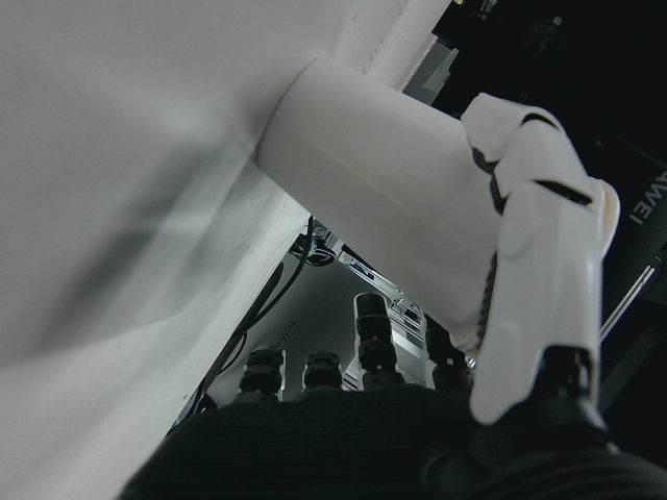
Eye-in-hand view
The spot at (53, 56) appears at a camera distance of 0.072 meters.
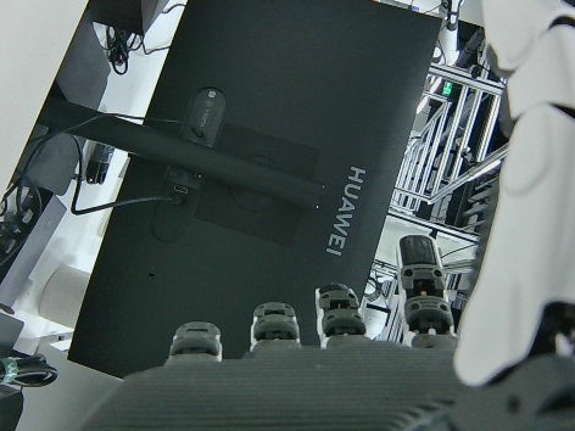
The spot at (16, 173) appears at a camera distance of 0.608 meters.
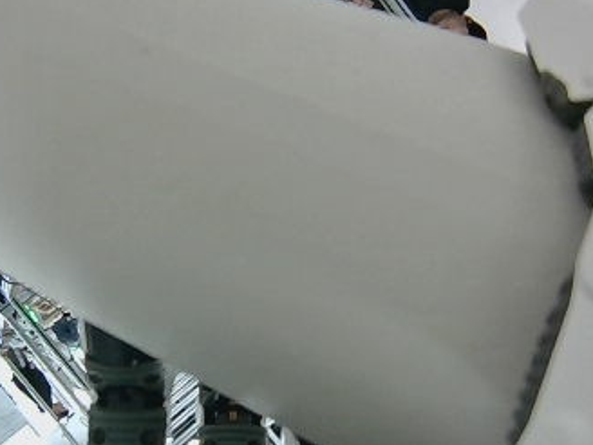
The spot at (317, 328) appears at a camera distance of 0.119 meters.
